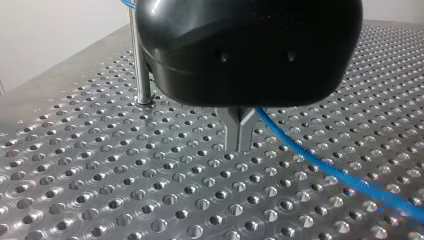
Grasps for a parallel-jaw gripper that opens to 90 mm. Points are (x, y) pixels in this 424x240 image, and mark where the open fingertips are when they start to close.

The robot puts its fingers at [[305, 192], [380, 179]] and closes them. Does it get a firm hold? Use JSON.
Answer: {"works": false, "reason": "misses"}

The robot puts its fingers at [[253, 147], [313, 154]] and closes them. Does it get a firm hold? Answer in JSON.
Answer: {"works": true}

